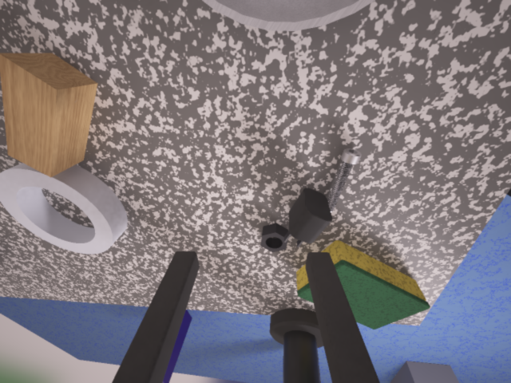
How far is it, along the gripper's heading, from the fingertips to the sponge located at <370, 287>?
The sponge located at <370, 287> is 3.2 centimeters ahead.
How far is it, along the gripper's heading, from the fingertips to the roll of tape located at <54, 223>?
The roll of tape is 8.5 centimeters ahead.
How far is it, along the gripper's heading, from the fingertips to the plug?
The plug is 2.8 centimeters ahead.
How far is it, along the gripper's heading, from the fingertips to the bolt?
The bolt is 4.9 centimeters ahead.
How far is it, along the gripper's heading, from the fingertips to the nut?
The nut is 6.6 centimeters ahead.
